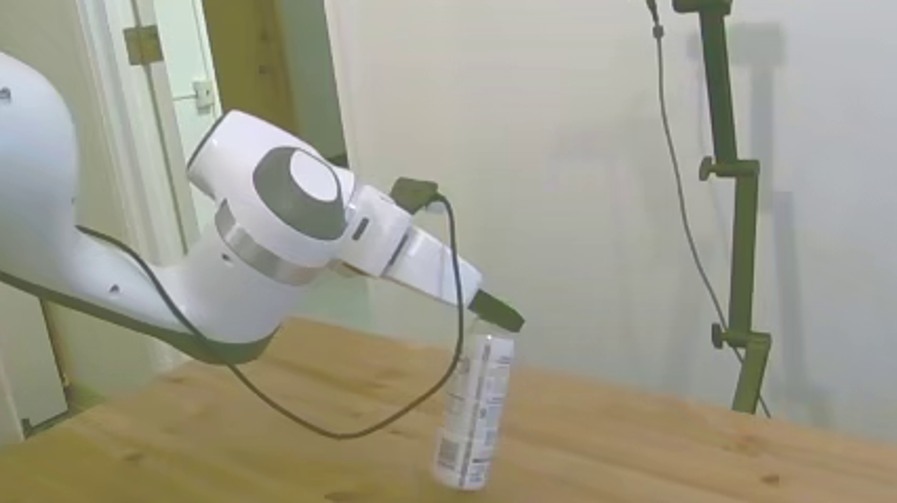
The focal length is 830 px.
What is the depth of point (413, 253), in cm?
69.7
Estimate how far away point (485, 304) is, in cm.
79.8
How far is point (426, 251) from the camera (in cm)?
69.8
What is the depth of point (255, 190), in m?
0.621
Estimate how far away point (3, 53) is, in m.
0.494
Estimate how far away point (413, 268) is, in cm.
69.6
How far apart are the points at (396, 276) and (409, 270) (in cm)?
1.2
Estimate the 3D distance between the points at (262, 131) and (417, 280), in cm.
18.4
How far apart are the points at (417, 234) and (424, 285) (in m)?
0.043
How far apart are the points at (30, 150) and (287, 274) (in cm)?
21.7
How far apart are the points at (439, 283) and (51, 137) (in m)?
0.333
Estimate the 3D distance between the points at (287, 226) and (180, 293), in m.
0.108
